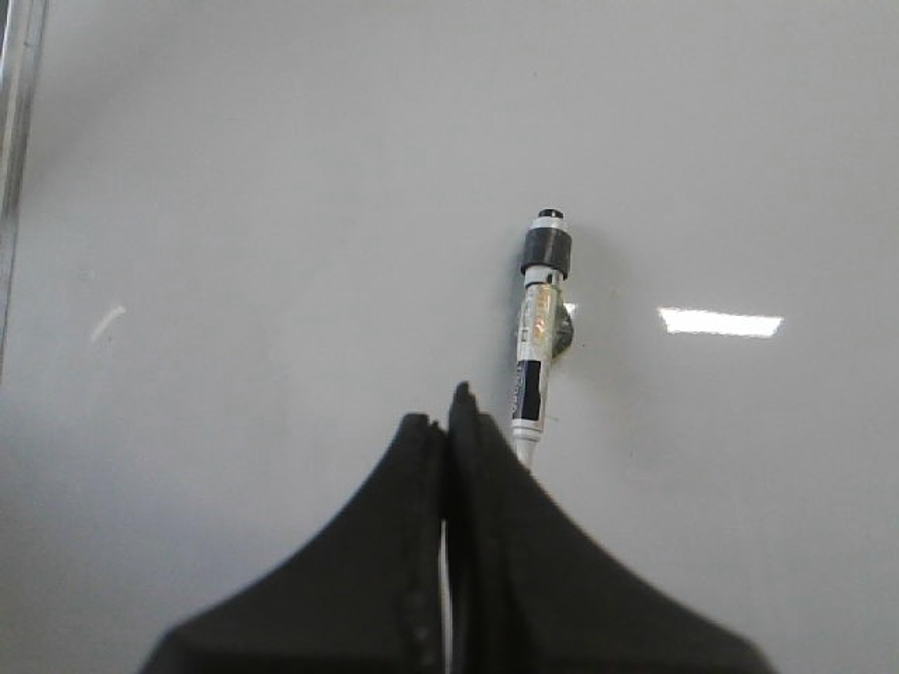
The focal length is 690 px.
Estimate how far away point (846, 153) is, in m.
0.356
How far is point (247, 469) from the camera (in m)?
0.364
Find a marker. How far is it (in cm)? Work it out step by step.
Position in the image: (548, 242)
Endpoints: (531, 461), (549, 209)
Size in pixels = √((549 − 531)² + (461 − 209)²) = 253 px
Physical size ≈ 12.6 cm
Distance = focal length × physical size / size in pixels = 690 × 12.6 / 253 = 34.4 cm
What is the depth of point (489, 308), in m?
0.361
